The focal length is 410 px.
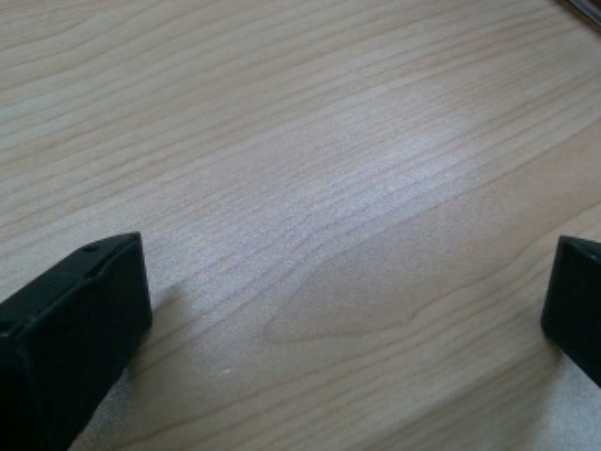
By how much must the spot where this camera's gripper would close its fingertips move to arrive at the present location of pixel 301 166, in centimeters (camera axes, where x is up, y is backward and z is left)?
(2.4, -0.2, 1.1)

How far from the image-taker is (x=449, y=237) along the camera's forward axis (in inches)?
4.15

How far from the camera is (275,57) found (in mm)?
135

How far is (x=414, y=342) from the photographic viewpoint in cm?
9.3

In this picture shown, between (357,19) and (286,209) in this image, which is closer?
(286,209)

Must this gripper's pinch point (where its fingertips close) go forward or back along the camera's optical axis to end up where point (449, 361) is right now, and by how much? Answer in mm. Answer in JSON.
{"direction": "back", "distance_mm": 22}

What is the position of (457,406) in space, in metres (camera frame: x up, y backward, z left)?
(-0.039, -0.087, -0.034)

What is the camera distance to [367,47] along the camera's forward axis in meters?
0.137

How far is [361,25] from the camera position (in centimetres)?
14.2

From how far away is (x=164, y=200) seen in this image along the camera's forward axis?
0.111 metres

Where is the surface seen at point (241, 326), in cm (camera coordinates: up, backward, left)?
(-2.4, -9.6, 1.4)

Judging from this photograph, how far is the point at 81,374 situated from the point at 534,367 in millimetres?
92

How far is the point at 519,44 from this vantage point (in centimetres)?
13.8

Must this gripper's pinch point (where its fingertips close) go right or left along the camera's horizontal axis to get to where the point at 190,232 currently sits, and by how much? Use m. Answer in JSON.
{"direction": "left", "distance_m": 0.040}

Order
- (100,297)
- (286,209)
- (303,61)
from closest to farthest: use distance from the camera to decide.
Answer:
(100,297) < (286,209) < (303,61)

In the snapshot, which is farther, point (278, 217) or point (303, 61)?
point (303, 61)

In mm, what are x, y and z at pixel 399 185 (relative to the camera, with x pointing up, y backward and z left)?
(11, -113, -27)

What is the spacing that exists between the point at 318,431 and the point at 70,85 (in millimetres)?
125

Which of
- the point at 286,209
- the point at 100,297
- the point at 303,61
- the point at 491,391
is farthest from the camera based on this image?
the point at 303,61

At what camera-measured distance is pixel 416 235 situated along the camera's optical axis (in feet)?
0.347

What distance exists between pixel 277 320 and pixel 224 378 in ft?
0.056

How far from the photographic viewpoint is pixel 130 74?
13.2 cm

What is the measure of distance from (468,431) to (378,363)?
0.075ft

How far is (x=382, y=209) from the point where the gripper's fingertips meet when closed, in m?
0.016

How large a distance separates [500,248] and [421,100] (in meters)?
0.052

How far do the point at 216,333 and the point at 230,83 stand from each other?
0.079m

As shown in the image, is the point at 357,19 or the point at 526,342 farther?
the point at 357,19
